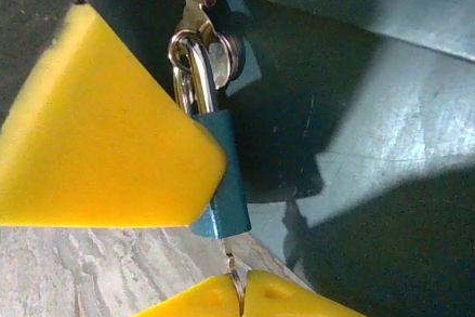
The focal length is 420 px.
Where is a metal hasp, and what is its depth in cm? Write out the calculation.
Pixel: (205, 55)
Edge pixels: (173, 81), (238, 72)
Size in pixels = √((238 − 173)² + (81 − 72)²) = 66 px
True size ≈ 1.5 cm
Depth = focal length × true size / size in pixels = 420 × 1.5 / 66 = 9.5 cm
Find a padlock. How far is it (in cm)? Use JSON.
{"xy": [224, 220], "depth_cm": 8.6}
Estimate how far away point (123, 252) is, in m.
0.214
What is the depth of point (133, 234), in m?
0.218
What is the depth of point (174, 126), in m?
0.070
